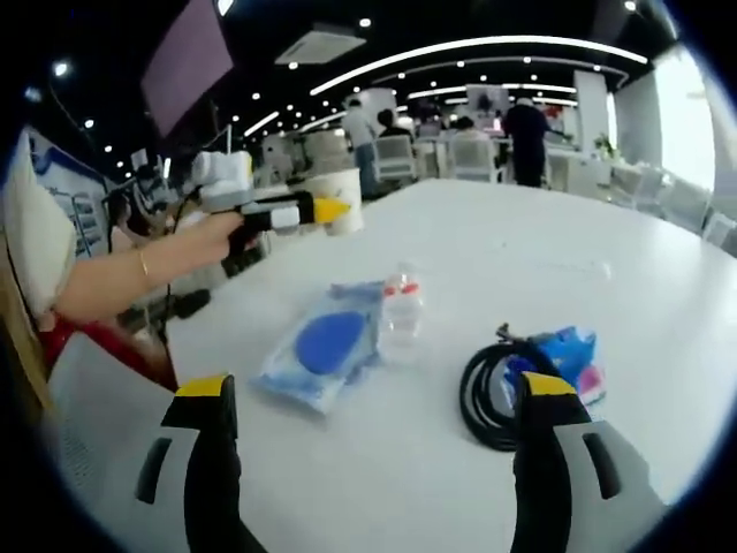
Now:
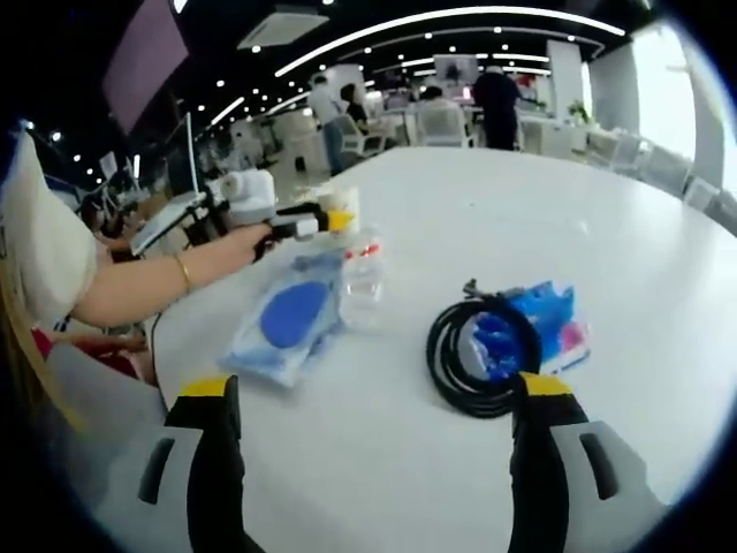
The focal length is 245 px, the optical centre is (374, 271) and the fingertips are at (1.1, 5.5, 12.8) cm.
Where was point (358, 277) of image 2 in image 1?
[399, 314]
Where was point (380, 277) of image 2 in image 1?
[419, 316]
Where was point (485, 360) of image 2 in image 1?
[512, 399]
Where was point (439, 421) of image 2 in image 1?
[467, 456]
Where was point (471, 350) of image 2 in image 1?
[501, 390]
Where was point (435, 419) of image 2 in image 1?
[464, 454]
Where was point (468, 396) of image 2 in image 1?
[494, 432]
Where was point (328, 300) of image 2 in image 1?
[365, 331]
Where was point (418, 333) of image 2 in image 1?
[452, 371]
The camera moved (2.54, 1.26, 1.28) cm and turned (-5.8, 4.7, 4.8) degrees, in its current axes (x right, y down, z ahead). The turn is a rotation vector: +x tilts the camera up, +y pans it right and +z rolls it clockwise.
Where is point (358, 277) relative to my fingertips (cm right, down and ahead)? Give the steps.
Match in image 1: (399, 314)
Lens distortion: small
With the camera's turn undone = (399, 314) rotated by (5.8, -4.7, -4.8) degrees = (381, 287)
Parallax in x = 381 - 358 = 23 px
Pixels from centre = 381 - 374 = 7 px
Depth = (focal length × move right - pixels from centre × move ahead) / parallax = (245 × 2.54 - 7 × 1.28) / 23 = (622.3 - 8.96) / 23 = 613.34 / 23 = 26.7 cm
Right of the camera = (x - centre x) × depth / focal length = (358 - 374) × 26.7 / 245 = -1.7 cm
Down from the camera = (y - centre y) × depth / focal length = (277 - 271) × 26.7 / 245 = 0.7 cm
Offset = (right, down, depth) - fingertips = (-1.7, 0.7, 26.7) - (1.1, 5.5, 12.8) = (-2.8, -4.8, 13.9) cm
Is that point where the fingertips would close? no
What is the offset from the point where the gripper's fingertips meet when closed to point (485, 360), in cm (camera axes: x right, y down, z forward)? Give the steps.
Match in image 1: (512, 399)
Lens distortion: too large to triangulate
Depth ≈ 17.9 cm
Right of the camera ≈ 9.2 cm
Down from the camera ≈ 7.4 cm
Offset = (right, down, depth) - fingertips = (9.2, 7.4, 17.9) - (1.1, 5.5, 12.8) = (8.1, 1.9, 5.1) cm
Is that point where the fingertips would close? no
